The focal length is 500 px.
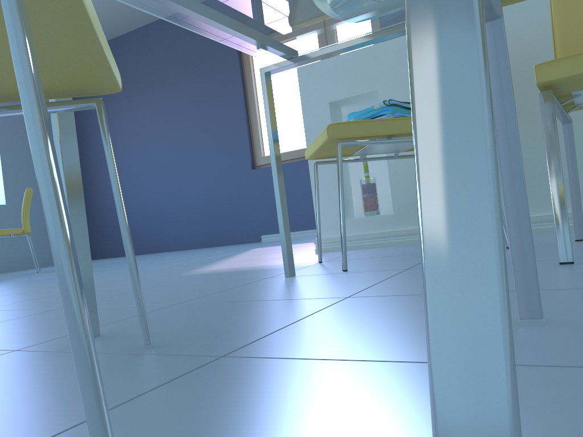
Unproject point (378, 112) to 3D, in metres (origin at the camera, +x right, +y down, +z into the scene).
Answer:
(0.24, -0.29, 1.40)

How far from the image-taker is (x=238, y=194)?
503 centimetres

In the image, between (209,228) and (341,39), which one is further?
(209,228)

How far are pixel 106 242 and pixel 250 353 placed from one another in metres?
5.86

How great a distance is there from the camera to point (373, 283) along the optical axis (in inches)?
39.8

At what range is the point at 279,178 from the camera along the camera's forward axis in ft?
4.34

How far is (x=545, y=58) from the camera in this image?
1.70 metres

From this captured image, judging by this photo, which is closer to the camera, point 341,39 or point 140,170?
point 341,39

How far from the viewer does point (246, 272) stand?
1620mm

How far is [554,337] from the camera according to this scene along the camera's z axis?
1.57ft

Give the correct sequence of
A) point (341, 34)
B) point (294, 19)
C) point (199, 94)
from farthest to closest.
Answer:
point (199, 94)
point (341, 34)
point (294, 19)

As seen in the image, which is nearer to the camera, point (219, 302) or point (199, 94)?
point (219, 302)

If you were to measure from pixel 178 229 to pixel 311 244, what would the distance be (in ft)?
8.90

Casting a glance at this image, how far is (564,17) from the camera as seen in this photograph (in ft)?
4.13

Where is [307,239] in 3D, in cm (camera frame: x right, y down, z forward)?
(13, 17, 397)

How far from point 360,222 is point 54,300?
45.3 inches

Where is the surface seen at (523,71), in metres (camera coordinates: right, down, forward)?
(0.80, -0.50, 1.73)

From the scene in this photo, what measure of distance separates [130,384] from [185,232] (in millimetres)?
5001

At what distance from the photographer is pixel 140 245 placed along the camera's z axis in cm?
573

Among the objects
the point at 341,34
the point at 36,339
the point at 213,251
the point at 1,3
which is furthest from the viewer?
the point at 213,251

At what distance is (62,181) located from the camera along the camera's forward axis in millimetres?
769

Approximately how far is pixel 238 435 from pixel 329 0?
2.98 feet

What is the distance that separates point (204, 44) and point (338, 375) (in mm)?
5159
